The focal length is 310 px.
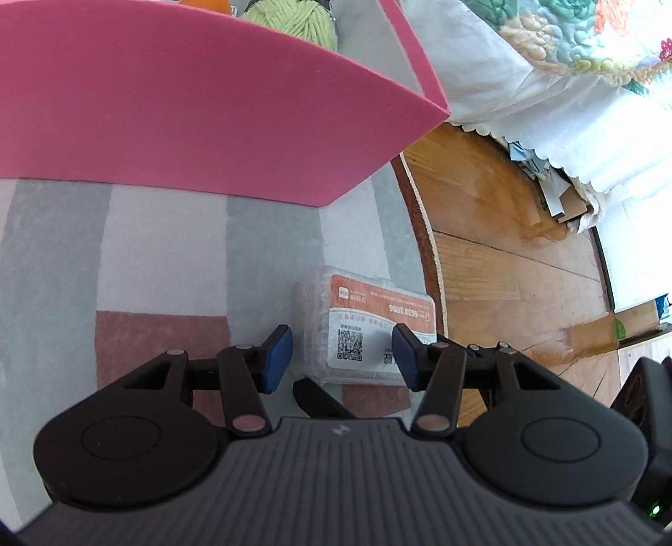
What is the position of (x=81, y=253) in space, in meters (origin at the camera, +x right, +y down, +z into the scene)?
(-0.122, -0.003, 0.112)

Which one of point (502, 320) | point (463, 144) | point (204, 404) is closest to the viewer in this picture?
point (204, 404)

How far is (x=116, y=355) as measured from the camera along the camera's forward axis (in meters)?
0.109

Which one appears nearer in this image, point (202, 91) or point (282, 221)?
point (202, 91)

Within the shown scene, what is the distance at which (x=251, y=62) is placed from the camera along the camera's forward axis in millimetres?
85

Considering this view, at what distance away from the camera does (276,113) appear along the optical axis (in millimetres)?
113

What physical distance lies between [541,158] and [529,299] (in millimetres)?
264

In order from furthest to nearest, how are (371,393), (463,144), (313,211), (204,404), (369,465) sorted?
1. (463,144)
2. (313,211)
3. (371,393)
4. (204,404)
5. (369,465)

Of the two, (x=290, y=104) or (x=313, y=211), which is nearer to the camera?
(x=290, y=104)

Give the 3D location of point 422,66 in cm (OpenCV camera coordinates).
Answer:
(4.5, -10.3, 14.1)

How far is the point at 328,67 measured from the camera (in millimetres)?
93

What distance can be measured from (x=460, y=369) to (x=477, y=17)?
1.024 feet

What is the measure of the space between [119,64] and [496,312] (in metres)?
0.369

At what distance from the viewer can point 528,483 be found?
0.038 metres

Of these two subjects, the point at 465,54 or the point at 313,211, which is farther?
the point at 465,54

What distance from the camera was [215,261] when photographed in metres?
0.154

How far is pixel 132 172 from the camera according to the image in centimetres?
12.6

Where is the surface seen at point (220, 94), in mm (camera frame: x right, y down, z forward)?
(-43, -60, 96)

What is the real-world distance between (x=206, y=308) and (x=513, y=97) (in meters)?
0.382

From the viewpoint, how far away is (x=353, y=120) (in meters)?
0.124

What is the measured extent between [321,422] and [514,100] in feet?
1.321

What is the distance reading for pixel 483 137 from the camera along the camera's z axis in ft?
1.617

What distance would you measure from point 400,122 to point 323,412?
13.4 cm
